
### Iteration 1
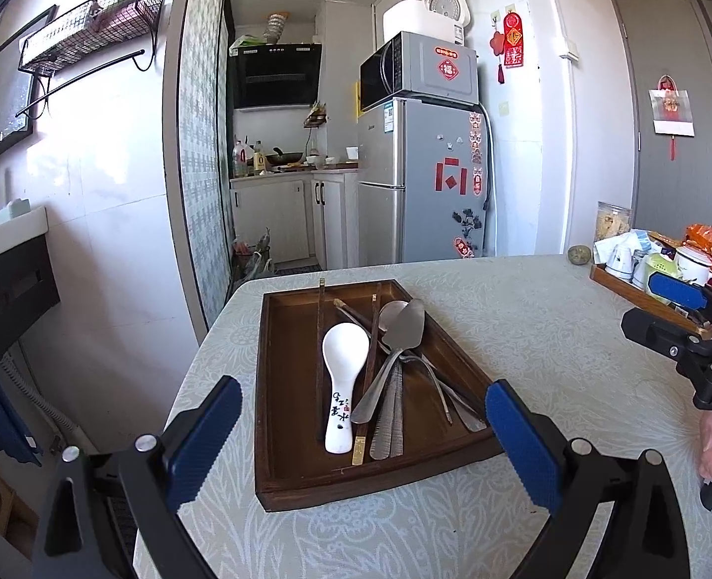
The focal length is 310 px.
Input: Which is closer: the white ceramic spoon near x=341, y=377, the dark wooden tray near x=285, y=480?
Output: The dark wooden tray

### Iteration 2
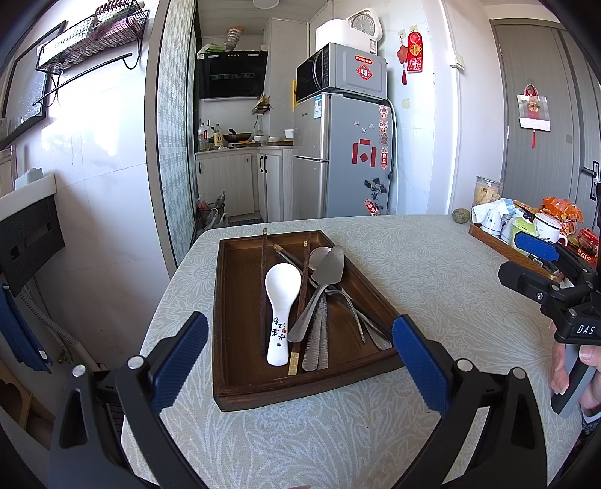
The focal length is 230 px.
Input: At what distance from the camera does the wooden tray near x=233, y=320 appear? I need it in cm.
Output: About 22.8 centimetres
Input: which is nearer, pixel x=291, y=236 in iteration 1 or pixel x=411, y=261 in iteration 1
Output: Pixel x=411, y=261 in iteration 1
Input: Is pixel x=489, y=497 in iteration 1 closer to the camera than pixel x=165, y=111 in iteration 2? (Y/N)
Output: Y
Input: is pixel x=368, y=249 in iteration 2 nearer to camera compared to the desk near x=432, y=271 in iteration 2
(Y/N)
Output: N
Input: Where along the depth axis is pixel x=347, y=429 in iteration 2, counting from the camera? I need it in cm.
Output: About 12.9 centimetres
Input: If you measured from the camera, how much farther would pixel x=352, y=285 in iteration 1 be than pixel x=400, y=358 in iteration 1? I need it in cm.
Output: About 14.6 centimetres
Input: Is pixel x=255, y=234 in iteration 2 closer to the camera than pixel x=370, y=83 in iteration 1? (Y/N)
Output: Y
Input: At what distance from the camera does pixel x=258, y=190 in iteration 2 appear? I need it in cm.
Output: About 216.5 centimetres
